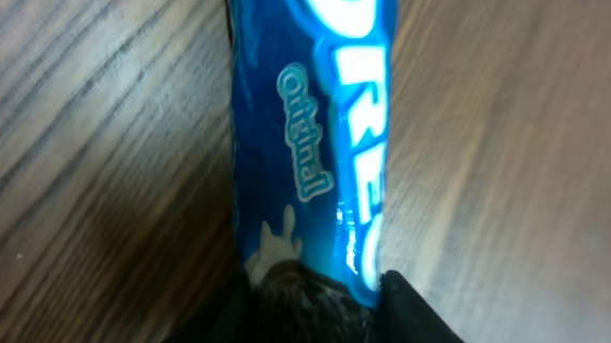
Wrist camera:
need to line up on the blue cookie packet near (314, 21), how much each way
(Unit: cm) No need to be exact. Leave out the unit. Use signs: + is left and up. [0, 7]
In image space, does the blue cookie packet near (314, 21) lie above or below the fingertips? above
